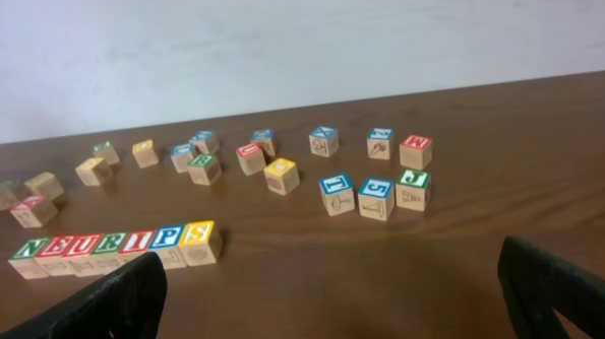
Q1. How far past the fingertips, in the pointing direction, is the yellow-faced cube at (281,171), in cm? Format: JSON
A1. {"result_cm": 27.7}

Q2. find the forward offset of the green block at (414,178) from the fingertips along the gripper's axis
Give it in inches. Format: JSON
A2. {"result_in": 9.1}

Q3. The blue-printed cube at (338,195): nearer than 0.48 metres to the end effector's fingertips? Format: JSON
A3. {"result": true}

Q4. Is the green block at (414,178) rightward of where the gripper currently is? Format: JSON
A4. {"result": true}

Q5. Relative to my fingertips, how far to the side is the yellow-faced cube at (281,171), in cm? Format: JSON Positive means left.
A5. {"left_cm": 5.1}

